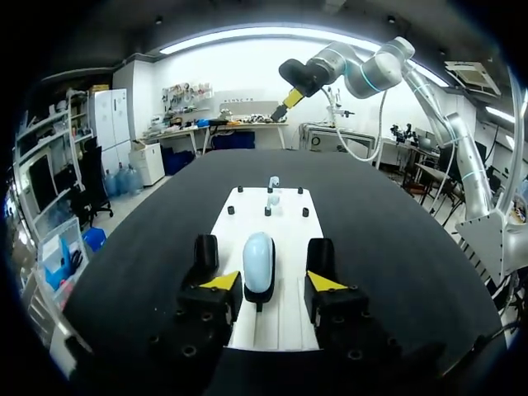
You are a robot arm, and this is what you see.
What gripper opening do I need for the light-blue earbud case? ~0.023 m
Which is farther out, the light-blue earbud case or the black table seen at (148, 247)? The black table
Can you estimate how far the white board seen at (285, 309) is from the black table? ~0.216 m
